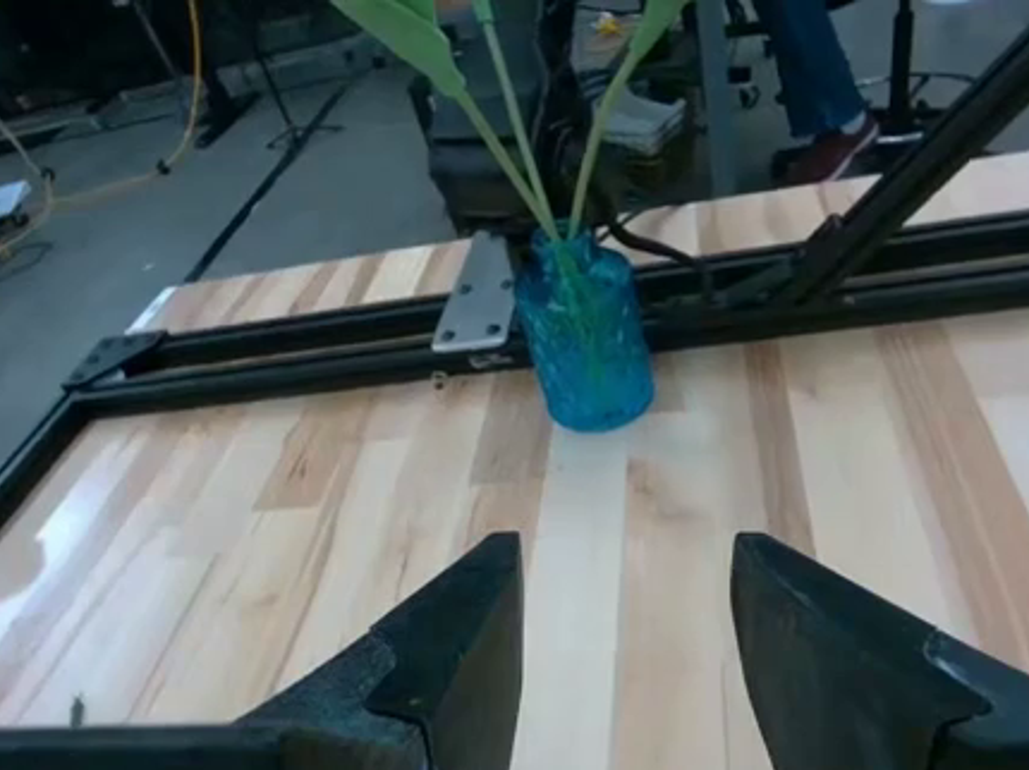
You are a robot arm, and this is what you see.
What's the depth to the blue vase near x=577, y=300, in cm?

39.7 cm

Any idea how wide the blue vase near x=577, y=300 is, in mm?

60 mm

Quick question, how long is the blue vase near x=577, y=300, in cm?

10.3 cm

